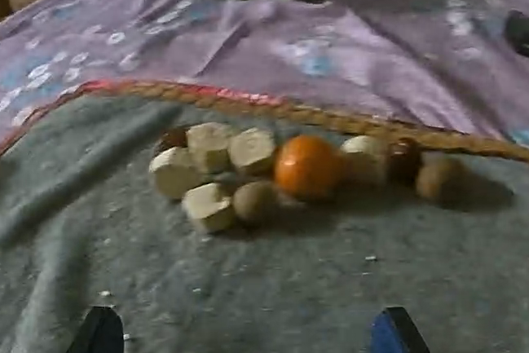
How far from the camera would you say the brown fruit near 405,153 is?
25.2 cm, roughly.
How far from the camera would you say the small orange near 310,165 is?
25.3 cm, roughly.
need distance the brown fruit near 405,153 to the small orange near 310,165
Around 5.1 cm, point to point.
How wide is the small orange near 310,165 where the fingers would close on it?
I'd say 3.5 cm.
